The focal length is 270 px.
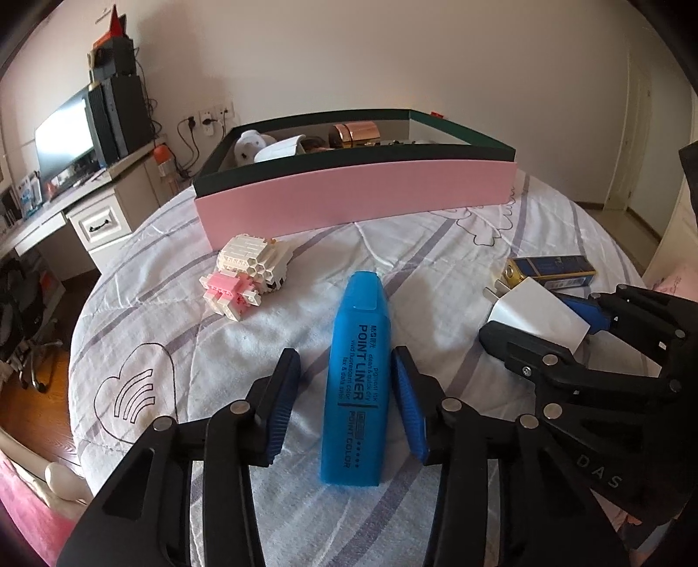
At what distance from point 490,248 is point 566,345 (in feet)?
0.32

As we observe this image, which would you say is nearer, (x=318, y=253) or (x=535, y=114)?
(x=318, y=253)

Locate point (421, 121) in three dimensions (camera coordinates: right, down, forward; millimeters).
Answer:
(118, -247, 333)

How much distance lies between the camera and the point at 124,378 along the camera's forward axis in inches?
4.15

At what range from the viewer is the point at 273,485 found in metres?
0.08

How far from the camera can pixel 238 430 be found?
6.7cm

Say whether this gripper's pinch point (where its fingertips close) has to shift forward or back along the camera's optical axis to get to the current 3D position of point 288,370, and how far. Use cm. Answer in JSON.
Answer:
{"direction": "back", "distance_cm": 3.1}

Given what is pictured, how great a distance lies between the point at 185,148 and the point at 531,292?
141.8cm

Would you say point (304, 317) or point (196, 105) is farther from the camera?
point (196, 105)

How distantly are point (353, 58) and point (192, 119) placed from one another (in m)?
0.81

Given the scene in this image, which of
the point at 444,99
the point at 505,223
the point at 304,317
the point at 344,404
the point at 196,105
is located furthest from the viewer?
the point at 444,99

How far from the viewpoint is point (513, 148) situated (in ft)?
0.63

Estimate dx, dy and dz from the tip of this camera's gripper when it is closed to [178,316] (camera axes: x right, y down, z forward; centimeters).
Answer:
(-9.7, -1.7, 0.8)

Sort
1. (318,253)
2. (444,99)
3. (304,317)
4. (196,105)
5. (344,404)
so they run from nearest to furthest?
(344,404) < (304,317) < (318,253) < (196,105) < (444,99)

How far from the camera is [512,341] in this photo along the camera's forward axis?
10.3cm

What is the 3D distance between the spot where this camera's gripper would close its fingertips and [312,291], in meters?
0.04

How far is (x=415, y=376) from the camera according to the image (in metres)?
0.09

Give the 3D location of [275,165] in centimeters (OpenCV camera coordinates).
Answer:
(-4.5, -8.1, 16.3)

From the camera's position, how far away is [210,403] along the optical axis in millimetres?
101

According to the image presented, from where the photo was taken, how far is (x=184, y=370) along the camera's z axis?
0.370ft

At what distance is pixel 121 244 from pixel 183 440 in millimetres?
1061

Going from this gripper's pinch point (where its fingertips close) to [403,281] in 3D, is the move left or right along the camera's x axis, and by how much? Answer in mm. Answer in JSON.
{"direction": "right", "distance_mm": 36}

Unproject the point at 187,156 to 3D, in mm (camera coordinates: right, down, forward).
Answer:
(-759, -639, 1050)

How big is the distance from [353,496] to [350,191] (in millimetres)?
183

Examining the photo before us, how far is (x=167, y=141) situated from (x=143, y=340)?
1340mm

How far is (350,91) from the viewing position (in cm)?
102.9

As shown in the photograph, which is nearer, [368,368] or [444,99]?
[368,368]
